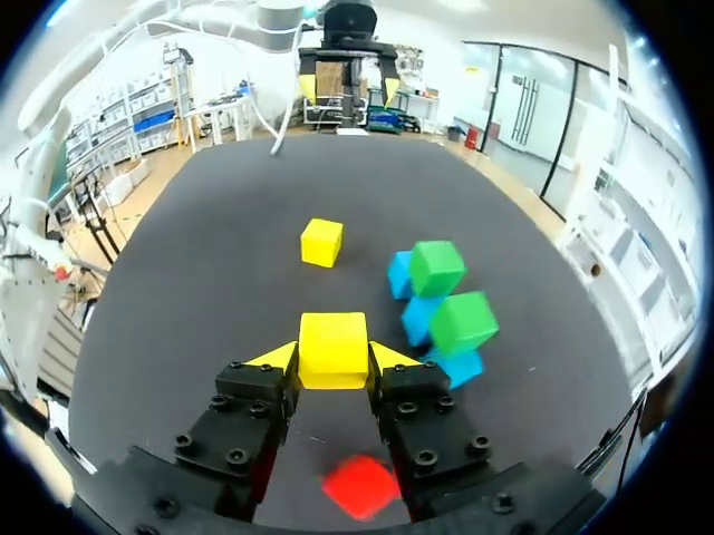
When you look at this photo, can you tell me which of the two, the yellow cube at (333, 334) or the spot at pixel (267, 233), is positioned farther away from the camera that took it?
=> the spot at pixel (267, 233)
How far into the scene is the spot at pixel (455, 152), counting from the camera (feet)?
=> about 10.3 feet
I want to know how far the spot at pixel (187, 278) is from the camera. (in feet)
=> about 0.6 feet
